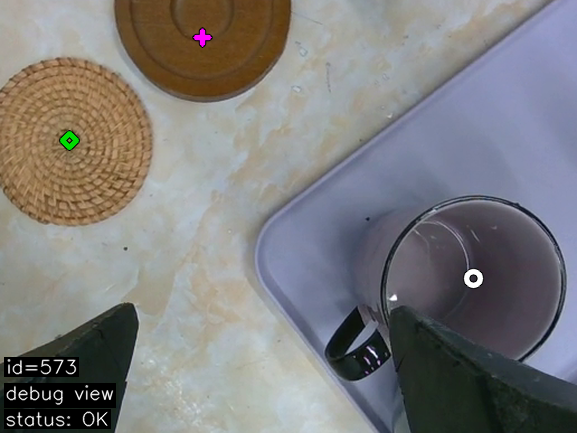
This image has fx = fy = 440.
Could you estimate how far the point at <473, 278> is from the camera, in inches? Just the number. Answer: 10.9
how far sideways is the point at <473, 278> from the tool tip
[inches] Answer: right by 5.3
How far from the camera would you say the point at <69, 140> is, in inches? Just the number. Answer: 11.0
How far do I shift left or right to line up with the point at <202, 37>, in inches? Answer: left by 1.5
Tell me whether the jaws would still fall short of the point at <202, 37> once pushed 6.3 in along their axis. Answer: yes
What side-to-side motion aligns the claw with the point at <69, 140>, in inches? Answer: left by 4.9
